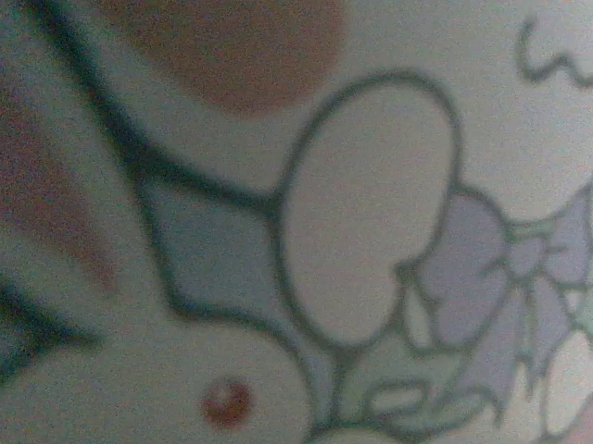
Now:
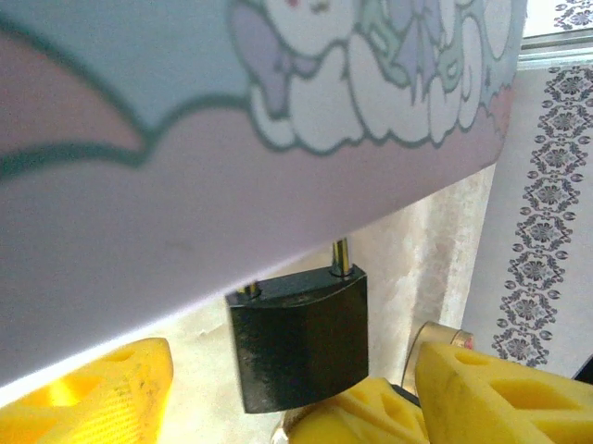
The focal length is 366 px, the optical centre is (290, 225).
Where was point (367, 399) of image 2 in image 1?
out of view
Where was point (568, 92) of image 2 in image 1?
out of view
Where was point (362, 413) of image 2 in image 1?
out of view
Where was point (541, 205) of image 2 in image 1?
out of view
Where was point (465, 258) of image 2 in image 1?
out of view
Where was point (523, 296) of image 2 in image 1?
out of view
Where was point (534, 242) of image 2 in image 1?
out of view
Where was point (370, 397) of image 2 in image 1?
out of view
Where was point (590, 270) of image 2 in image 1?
out of view
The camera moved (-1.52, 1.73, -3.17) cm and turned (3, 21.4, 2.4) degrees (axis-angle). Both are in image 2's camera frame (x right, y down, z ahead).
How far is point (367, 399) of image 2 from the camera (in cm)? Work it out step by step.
In image 1: out of view, so can't triangulate
Estimated depth ≈ 10.6 cm
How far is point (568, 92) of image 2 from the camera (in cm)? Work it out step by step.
In image 1: out of view, so can't triangulate
Estimated depth ≈ 57.1 cm
